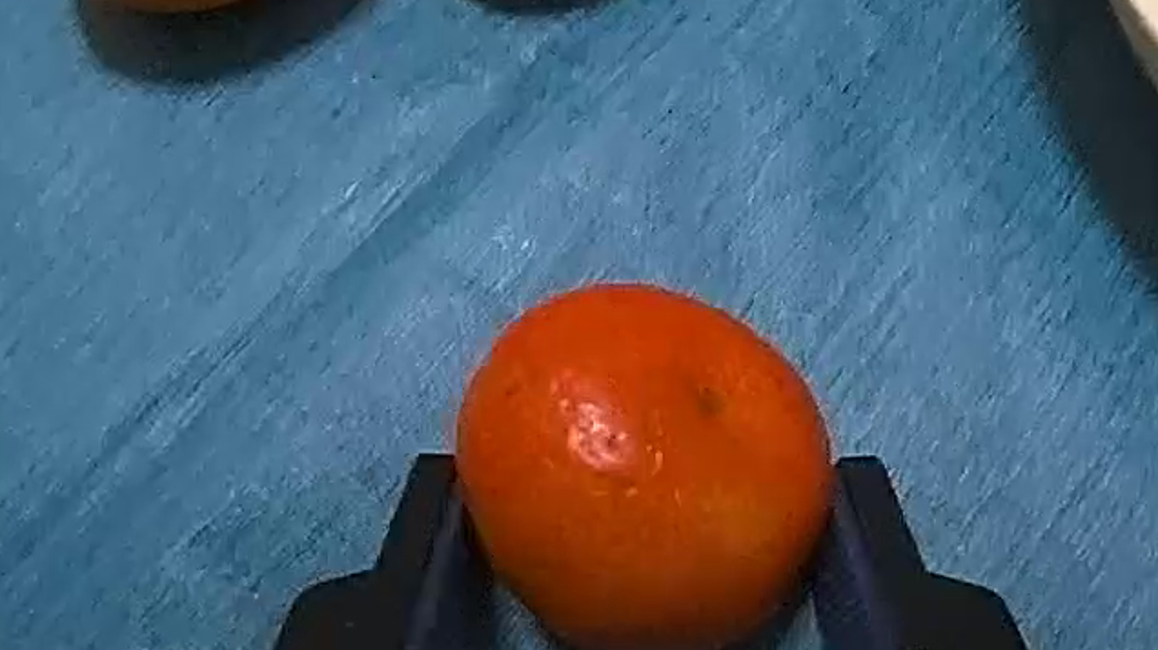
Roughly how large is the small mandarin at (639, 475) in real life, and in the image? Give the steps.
Real size ≈ 3.9 cm
Edge pixels: (466, 389), (812, 562)
Apparent size = sqrt((812 - 466)^2 + (562 - 389)^2) = 387 px
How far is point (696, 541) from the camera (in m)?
0.100
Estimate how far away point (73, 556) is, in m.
0.128
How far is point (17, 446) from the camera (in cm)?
13.5
